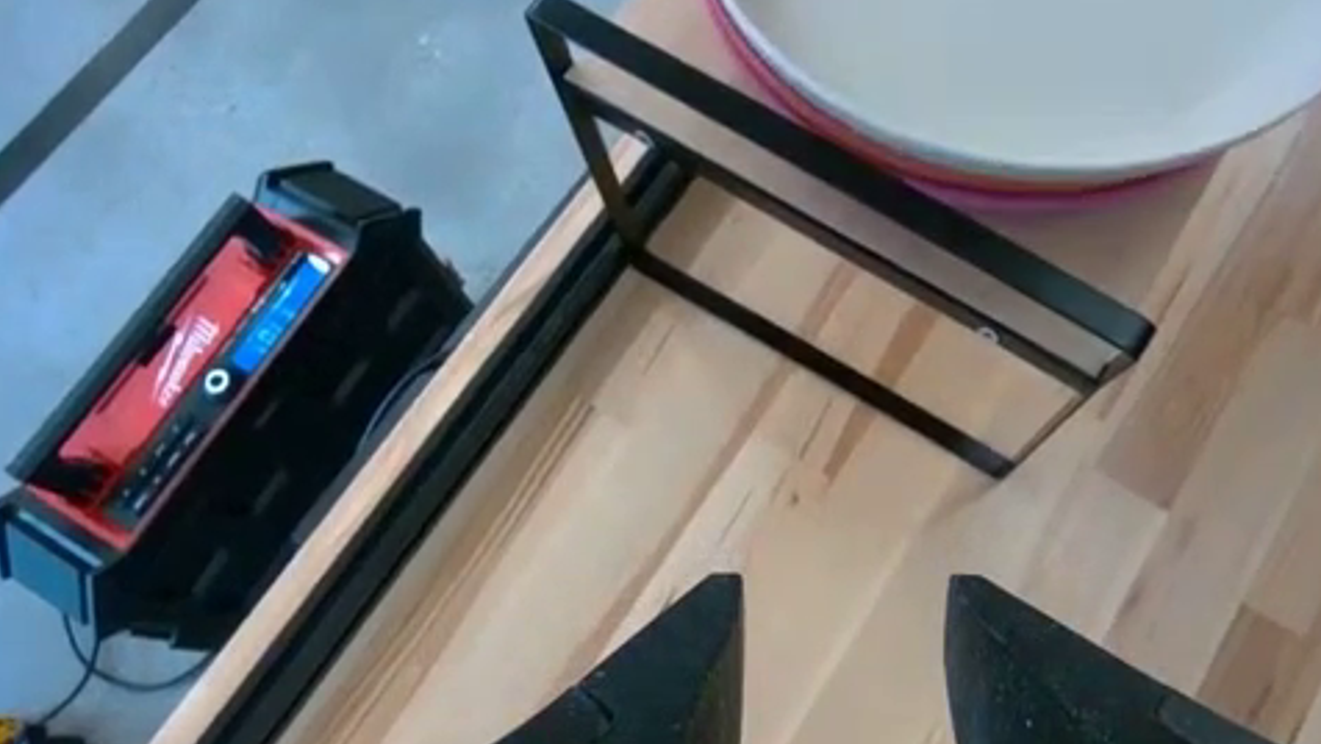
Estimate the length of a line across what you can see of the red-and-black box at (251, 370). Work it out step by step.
True span ≈ 53.6 cm
Edge pixels: (65, 623), (382, 195)
Apparent span = √((382 - 65)² + (623 - 195)²) = 533 px
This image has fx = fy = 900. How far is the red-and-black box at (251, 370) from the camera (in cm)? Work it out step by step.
Depth = focal length · true span / apparent span = 900 · 53.6 / 533 = 90.5 cm
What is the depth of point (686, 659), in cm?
8.0
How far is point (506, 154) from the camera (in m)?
1.425
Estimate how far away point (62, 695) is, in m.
1.214
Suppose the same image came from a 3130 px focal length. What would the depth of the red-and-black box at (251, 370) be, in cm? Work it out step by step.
Depth = focal length · true span / apparent span = 3130 · 53.6 / 533 = 314.8 cm
